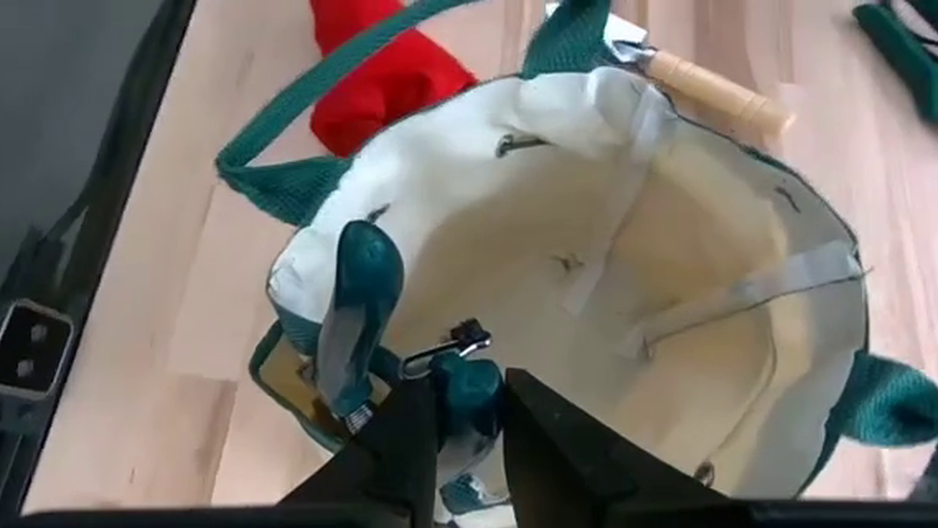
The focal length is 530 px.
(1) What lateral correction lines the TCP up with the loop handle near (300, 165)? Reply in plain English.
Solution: Looks like 5.1 cm left.
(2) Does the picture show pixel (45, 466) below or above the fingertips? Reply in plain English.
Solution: Pixel (45, 466) appears below the fingertips in the picture.
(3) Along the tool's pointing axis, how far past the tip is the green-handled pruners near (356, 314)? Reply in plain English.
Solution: 0.9 cm from the fingertips.
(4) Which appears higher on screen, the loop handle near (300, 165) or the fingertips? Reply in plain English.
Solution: In the picture, the loop handle near (300, 165) appears higher than the fingertips.
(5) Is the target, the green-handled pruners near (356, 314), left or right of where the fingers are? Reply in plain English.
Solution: Left, judging by the image.
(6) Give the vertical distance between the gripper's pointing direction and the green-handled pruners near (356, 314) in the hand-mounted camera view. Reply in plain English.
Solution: You need 1.2 cm up.
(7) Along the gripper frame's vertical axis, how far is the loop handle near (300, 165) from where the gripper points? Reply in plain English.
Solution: Moving 3.5 cm up aligns it.
